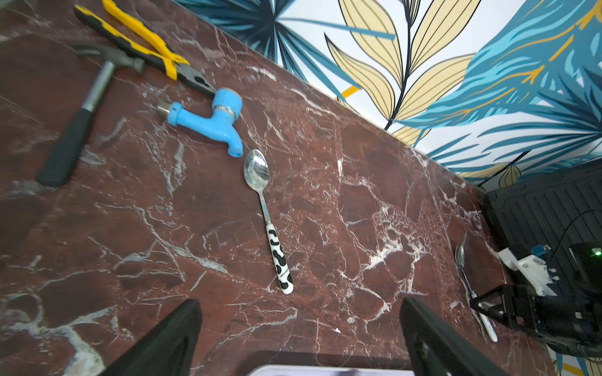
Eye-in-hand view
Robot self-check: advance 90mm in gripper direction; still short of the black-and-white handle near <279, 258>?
Yes
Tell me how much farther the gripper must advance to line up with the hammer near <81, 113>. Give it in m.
About 0.167m, forward only.
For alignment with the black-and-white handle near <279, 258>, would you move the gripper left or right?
My answer: left.
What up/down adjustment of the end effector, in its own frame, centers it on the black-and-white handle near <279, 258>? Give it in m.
Move 0.106m down.
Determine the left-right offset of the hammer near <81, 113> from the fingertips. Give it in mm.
Looks like 229mm left.
